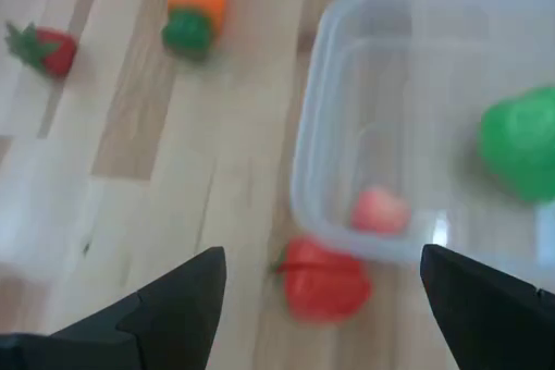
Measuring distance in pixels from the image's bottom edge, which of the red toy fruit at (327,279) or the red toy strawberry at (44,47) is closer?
The red toy fruit.
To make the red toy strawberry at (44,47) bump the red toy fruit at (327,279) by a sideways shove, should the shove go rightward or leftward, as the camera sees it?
Rightward.
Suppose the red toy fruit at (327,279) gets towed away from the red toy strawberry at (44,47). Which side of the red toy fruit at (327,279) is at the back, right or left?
Left.
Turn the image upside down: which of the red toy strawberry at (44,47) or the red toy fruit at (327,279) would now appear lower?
The red toy strawberry.
